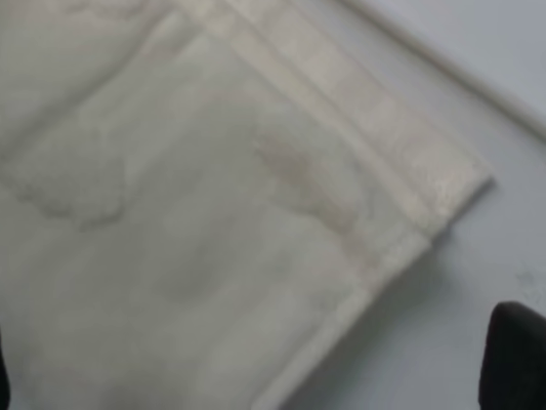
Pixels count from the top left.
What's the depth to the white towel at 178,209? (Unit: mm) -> ~182mm.
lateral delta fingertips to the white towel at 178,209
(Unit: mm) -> 16mm to the left.
